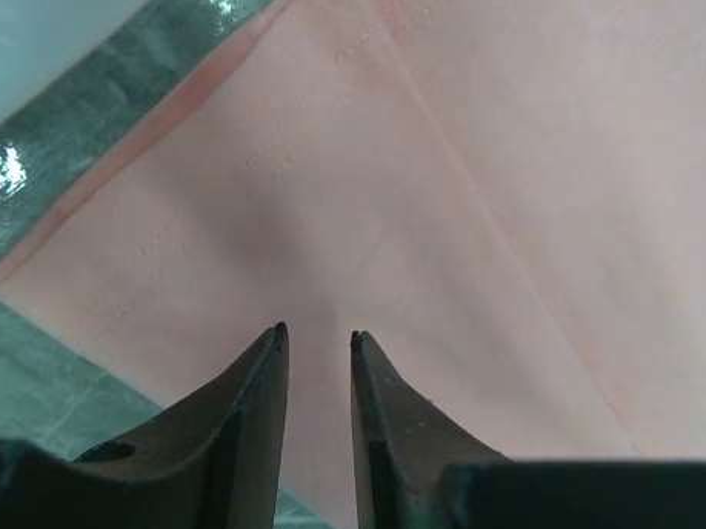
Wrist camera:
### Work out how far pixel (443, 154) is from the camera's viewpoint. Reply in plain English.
6.9 inches, roughly.

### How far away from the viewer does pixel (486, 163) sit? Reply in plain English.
Roughly 7.2 inches from the viewpoint.

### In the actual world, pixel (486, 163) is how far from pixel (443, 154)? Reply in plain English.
I get 0.6 inches.

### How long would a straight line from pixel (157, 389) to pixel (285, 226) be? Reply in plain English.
Approximately 2.4 inches.

